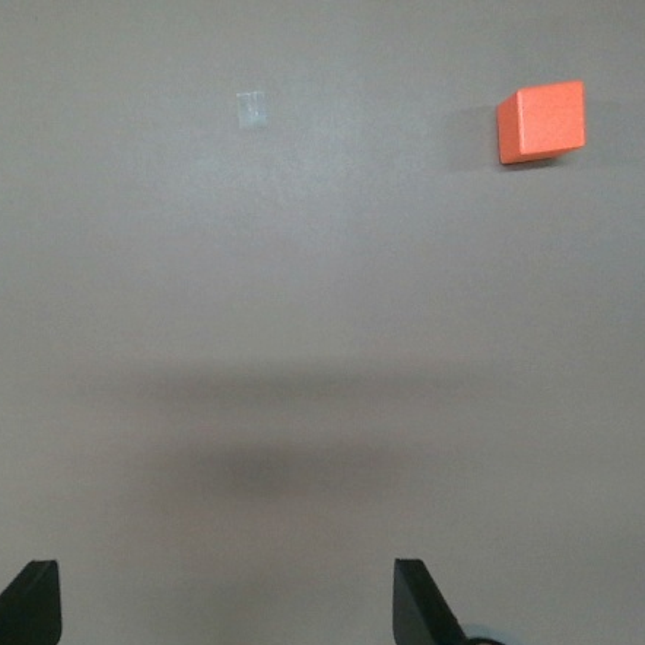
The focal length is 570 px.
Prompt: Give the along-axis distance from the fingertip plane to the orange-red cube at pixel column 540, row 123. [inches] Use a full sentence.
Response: In the pointing direction, the distance still to close between the jaws and the orange-red cube at pixel column 540, row 123 is 11.9 inches.

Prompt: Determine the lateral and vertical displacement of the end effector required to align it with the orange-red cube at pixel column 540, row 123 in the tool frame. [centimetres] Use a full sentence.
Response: Aligning the claw with the orange-red cube at pixel column 540, row 123 in the gripper's own frame takes 22.9 centimetres right and 22.2 centimetres up.

